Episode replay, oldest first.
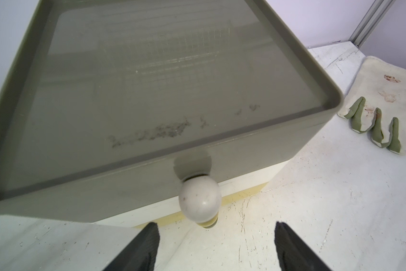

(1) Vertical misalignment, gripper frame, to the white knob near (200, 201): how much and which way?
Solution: 1.0 centimeters up
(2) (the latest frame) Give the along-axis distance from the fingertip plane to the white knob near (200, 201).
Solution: 1.2 centimeters
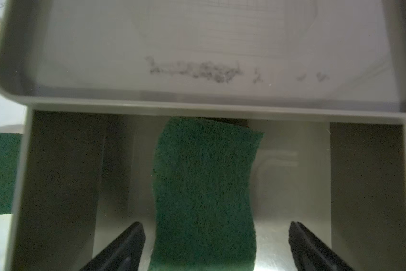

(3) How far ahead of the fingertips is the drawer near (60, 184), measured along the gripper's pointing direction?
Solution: 0.9 centimeters
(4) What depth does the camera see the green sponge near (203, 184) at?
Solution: 10.7 centimeters
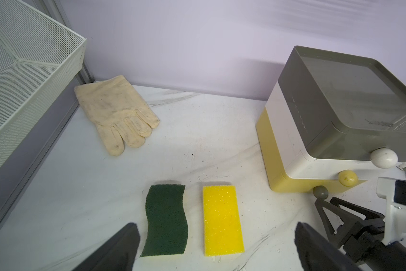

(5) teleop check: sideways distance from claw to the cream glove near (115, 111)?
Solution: 26.6 centimeters left
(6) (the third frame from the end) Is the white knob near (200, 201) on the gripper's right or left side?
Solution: left
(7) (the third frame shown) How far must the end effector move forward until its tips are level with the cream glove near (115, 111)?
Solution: 33.8 centimeters
